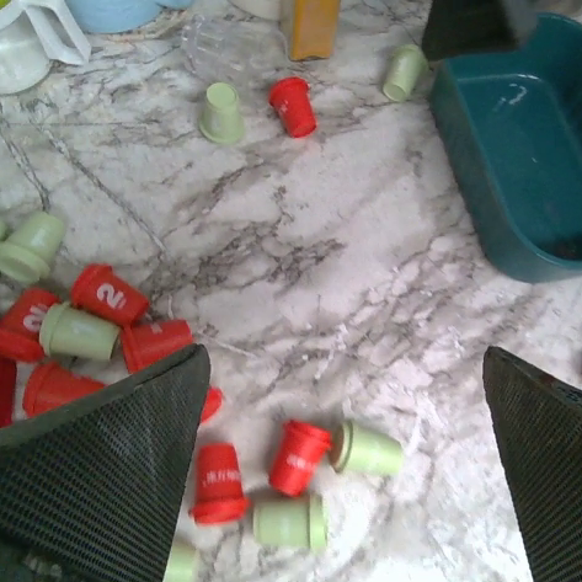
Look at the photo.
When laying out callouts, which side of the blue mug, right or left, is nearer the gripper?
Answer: right
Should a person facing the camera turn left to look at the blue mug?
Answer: no
